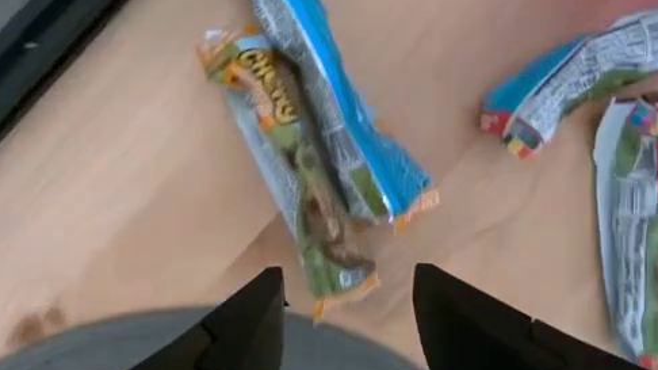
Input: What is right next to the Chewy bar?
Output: A wrapped bar with a bright blue side lies right next to the Chewy bar.
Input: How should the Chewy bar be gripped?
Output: Gently across its narrow sides, without crushing it.
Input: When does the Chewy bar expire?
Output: I can't tell the Chewy bar's expiry date from this photo.
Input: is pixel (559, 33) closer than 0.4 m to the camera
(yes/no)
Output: Yes
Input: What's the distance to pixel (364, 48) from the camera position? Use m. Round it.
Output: Roughly 0.22 m.
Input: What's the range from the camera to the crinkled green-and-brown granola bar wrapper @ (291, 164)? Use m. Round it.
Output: It's roughly 0.19 m from the lens.
